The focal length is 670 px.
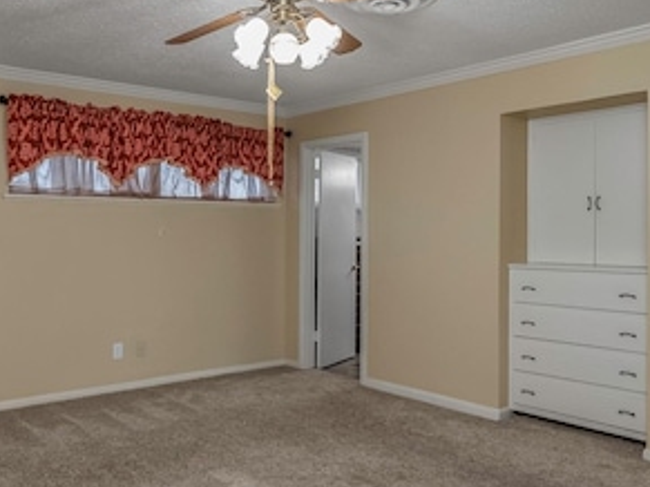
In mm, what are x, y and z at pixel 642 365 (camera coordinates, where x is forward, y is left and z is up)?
(4066, -1829, -704)

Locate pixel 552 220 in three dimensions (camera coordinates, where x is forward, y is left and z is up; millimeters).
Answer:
(4631, -1512, 160)

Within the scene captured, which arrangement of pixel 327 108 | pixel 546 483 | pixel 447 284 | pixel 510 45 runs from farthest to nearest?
pixel 327 108 > pixel 447 284 > pixel 510 45 > pixel 546 483

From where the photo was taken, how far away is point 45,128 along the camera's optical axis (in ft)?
14.9

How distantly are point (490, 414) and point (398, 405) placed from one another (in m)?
0.64

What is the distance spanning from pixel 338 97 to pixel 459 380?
241cm

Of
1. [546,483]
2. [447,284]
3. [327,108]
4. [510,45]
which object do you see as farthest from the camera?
[327,108]

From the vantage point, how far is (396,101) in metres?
5.14

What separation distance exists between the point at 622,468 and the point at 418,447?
1053mm

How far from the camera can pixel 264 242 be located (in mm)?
5930

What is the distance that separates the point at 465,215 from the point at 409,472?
6.20 ft

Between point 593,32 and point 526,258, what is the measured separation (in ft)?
5.13

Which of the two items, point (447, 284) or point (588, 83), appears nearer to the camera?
point (588, 83)

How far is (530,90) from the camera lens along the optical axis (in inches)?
171

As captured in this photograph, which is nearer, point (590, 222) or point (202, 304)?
point (590, 222)

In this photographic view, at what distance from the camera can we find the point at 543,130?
183 inches

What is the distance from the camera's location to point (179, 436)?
13.1 ft

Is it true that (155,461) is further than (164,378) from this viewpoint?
No

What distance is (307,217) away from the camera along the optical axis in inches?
236

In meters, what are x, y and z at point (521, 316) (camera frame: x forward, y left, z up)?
(4.56, -1.28, -0.48)

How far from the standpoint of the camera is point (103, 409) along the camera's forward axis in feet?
14.8

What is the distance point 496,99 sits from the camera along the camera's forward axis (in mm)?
4525

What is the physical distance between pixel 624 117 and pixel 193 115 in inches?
123
